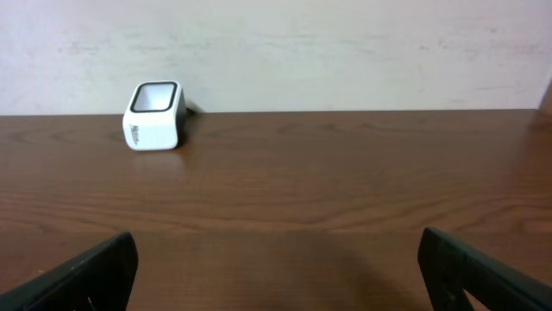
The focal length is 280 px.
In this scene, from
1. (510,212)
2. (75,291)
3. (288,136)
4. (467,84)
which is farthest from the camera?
(467,84)

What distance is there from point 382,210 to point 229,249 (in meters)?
0.19

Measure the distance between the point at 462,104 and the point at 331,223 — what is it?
46.7 centimetres

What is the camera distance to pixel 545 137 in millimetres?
484

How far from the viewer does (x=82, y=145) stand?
503mm

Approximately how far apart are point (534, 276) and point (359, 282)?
163 mm

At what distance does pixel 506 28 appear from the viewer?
51.5 cm

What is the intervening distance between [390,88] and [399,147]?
0.17 meters

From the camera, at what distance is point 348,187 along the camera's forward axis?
0.38 m

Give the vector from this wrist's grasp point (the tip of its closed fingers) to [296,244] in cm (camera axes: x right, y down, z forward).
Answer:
(2.5, 6.1, 20.5)

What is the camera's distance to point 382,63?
0.55m

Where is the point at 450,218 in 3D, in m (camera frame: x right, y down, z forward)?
(0.207, 0.075, 0.325)

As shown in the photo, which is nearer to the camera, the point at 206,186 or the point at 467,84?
the point at 206,186

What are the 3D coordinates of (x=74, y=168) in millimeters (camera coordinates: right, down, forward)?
(-315, 23, 439)

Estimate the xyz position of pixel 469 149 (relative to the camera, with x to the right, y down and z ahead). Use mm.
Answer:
(322, -7, 456)

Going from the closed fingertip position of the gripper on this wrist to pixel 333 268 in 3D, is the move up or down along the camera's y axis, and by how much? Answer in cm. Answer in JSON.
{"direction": "down", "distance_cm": 7.6}

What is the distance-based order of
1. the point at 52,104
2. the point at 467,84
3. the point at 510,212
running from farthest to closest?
the point at 52,104, the point at 467,84, the point at 510,212

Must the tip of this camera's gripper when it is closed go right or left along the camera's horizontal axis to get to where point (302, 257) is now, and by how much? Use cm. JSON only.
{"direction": "right", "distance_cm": 3.0}

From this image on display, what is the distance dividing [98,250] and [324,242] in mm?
255

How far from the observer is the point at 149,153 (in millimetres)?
475

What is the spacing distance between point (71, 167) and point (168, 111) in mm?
178

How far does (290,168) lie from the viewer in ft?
1.39

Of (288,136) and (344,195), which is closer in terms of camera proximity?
(344,195)

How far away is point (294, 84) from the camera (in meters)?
0.58

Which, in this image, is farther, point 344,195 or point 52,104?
point 52,104

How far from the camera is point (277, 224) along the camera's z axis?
0.33 m

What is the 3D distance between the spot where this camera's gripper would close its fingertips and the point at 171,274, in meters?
0.22
